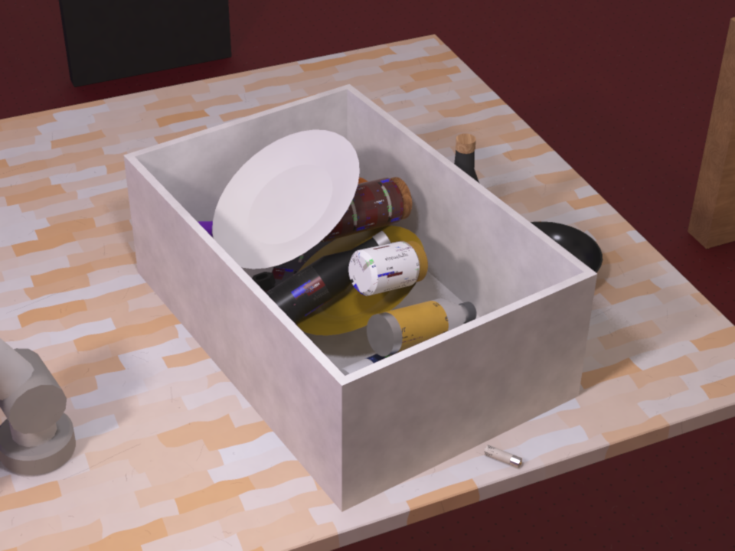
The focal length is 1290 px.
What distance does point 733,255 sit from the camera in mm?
3163

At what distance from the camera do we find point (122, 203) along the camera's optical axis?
220.0cm

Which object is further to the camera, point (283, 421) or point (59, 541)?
point (283, 421)

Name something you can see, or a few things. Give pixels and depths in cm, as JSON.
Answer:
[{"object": "battery", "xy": [503, 456], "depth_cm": 171.9}]

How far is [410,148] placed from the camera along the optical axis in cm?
197.1

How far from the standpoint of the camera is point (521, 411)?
5.803ft

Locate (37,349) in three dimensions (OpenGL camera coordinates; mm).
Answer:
(-486, -109, -1898)

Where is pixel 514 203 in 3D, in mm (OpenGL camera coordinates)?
(252, 123, -2212)

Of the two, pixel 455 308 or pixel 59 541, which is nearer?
pixel 59 541

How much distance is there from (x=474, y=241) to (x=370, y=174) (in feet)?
0.915

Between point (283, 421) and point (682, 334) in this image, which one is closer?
point (283, 421)

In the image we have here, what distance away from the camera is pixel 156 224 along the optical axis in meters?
1.891

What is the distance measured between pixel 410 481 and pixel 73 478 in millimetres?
444

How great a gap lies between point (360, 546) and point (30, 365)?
3.171 feet

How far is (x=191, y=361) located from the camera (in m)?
1.880

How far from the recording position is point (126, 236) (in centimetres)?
212.4

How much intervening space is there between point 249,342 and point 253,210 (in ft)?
0.901

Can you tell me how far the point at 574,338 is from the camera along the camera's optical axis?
174.8cm
